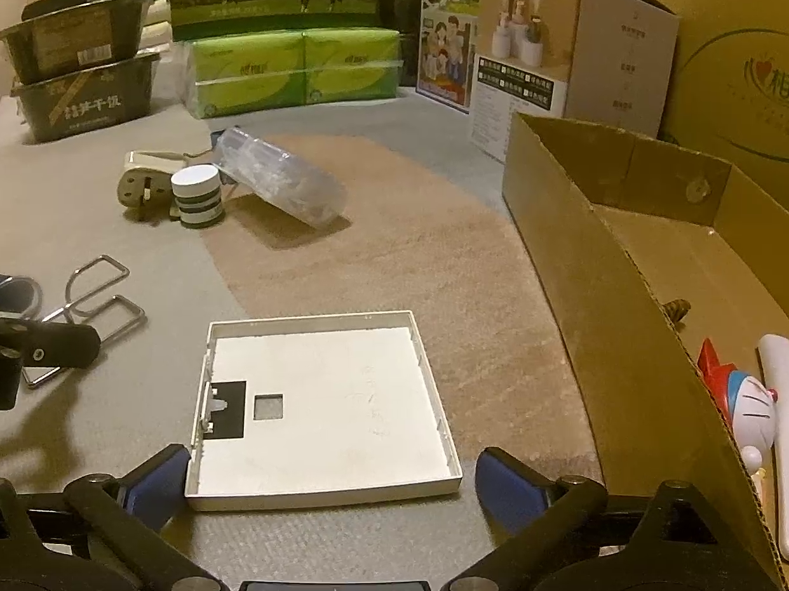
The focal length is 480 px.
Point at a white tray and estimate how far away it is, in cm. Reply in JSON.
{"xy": [361, 430], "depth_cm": 14.8}
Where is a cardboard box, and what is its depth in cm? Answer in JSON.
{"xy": [563, 46], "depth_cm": 27.0}
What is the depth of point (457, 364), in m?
0.19
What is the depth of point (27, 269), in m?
0.26
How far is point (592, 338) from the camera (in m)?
0.17
